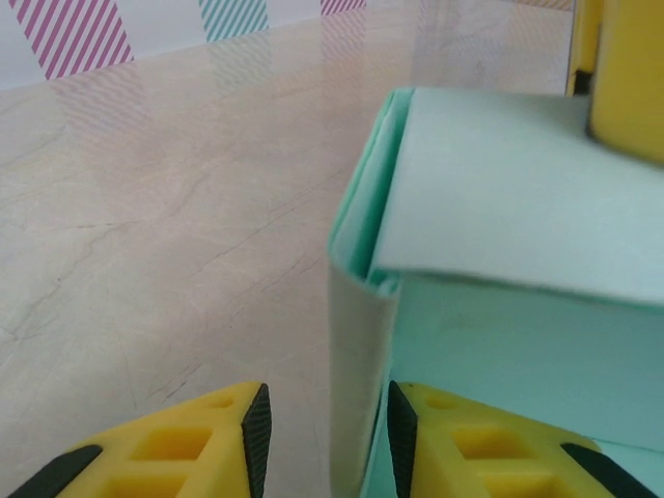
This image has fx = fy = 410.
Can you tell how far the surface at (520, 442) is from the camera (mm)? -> 64mm.
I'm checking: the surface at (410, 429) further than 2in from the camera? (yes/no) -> Yes.
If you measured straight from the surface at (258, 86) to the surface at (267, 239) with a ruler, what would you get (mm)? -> 201mm.
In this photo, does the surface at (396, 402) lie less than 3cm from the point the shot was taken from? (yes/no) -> No.
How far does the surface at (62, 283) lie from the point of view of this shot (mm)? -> 175mm.
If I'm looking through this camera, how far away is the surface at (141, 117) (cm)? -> 30.2cm.
